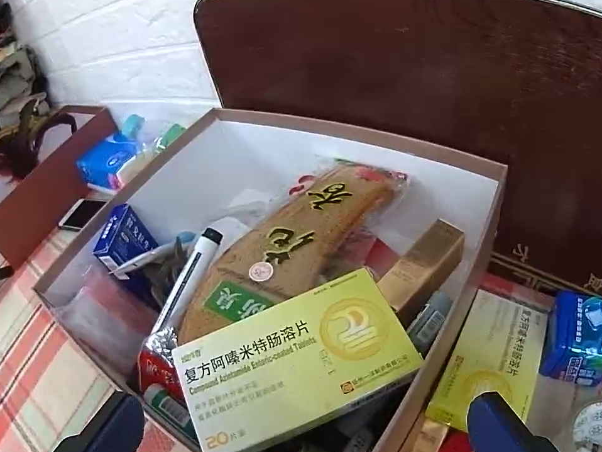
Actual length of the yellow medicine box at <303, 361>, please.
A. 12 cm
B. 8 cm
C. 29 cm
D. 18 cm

A.

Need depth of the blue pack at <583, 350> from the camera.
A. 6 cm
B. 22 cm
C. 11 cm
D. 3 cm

B.

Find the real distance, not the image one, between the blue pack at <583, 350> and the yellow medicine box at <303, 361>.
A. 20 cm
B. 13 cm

A.

